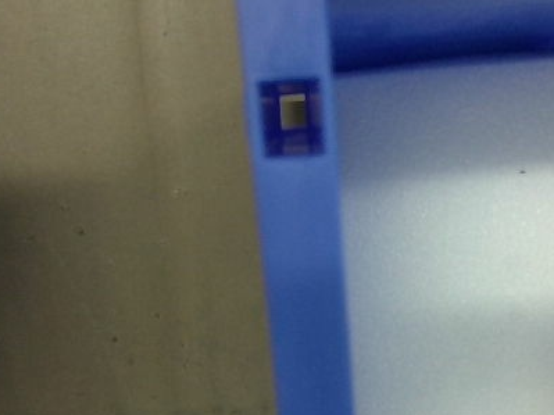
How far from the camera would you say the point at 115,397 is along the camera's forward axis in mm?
245

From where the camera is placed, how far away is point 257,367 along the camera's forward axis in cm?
24.0

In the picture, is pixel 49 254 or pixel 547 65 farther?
pixel 49 254

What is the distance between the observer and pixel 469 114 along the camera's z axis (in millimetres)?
199

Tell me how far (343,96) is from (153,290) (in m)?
0.100

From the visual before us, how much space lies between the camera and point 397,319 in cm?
21.0

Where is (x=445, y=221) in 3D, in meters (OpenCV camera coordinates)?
(0.054, 0.004, 0.204)

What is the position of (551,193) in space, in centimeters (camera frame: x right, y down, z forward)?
(8.7, -0.4, 20.1)

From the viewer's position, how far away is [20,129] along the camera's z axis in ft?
0.760

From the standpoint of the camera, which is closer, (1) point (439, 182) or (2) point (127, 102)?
(1) point (439, 182)

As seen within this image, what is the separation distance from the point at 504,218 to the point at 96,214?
0.141 meters

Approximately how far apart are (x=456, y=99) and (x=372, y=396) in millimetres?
102

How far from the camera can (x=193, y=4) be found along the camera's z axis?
0.729 ft

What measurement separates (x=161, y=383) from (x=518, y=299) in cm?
13.4

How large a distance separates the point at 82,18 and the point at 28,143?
0.047m

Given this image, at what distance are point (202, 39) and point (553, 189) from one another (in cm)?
12.6

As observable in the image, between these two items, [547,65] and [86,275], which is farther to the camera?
[86,275]

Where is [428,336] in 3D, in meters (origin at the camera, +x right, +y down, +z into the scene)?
(0.051, 0.043, 0.211)

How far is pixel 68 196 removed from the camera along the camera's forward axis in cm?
23.4

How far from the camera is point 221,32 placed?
22.3cm

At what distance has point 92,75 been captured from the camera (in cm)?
22.7
